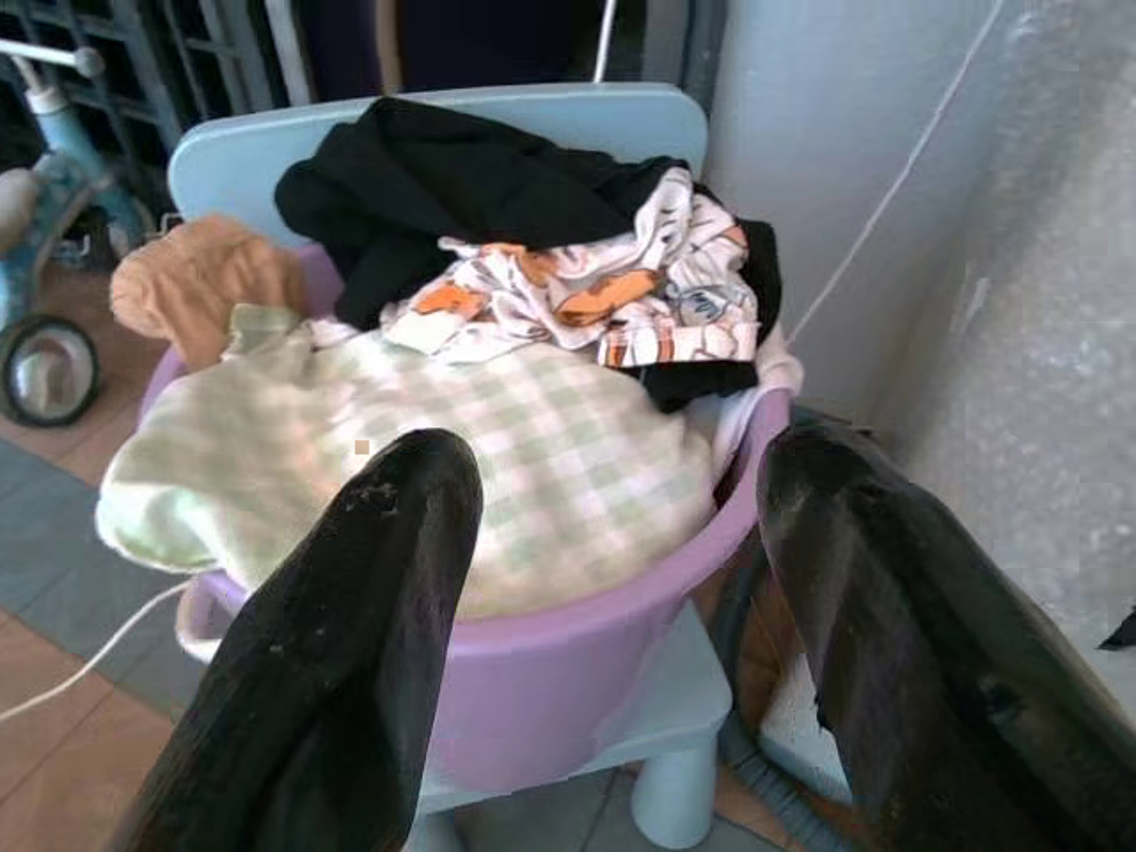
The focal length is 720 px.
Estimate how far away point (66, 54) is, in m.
1.049
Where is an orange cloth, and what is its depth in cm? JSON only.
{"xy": [174, 288], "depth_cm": 39.3}
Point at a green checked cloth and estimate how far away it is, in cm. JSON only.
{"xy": [597, 483], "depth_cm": 35.2}
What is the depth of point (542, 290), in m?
0.394
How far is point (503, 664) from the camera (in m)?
0.292
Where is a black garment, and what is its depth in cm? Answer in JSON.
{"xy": [400, 178], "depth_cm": 41.7}
